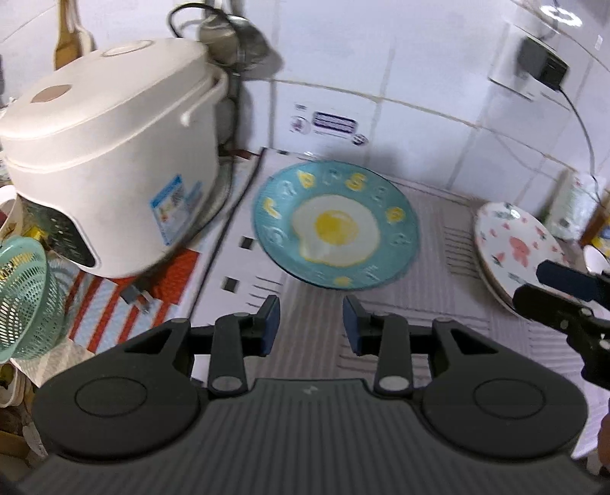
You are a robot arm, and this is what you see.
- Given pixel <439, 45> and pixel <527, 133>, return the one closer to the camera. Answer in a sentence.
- That's pixel <439, 45>.
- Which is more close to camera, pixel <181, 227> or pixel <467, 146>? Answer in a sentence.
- Pixel <181, 227> is in front.
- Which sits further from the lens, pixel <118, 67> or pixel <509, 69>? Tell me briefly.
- Looks like pixel <509, 69>.
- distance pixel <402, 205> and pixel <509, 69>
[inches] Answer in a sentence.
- I'd say 10 in.
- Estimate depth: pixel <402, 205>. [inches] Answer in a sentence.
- The depth is 14 in.
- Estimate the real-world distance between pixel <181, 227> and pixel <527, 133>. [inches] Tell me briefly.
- roughly 19 in
